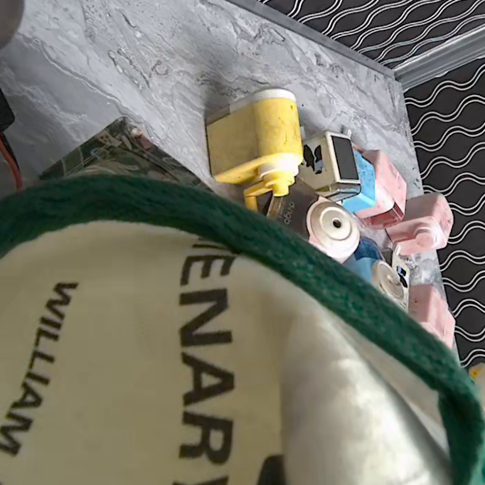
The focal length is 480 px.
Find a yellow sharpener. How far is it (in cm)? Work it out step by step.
Pixel: (256, 136)
Endpoints: (209, 156), (302, 144)
Size in pixels = sqrt((302 - 209)^2 + (156 - 144)^2) = 94 px
Actual size: about 8.8 cm
Distance from the camera = focal length * actual size / size in pixels = 480 * 8.8 / 94 = 44.9 cm
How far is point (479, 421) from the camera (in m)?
0.09
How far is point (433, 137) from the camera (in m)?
0.92
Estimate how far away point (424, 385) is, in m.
0.10
